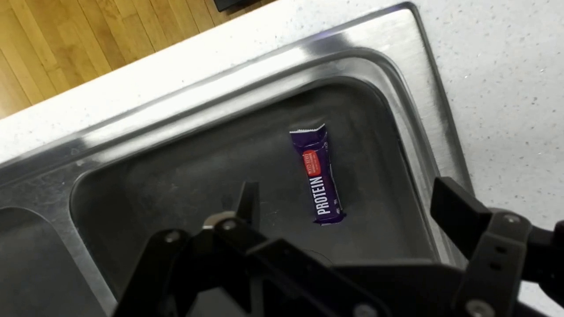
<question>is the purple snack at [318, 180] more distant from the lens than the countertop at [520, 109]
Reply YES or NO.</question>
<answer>YES</answer>
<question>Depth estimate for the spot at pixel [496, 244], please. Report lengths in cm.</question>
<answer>9.1 cm</answer>
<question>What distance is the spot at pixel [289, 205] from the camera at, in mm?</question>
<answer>469 mm</answer>
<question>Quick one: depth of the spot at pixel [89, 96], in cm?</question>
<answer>31.5 cm</answer>
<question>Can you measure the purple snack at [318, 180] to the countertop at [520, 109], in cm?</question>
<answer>23.5 cm</answer>
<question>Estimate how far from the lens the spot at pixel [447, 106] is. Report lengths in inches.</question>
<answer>11.8 in</answer>
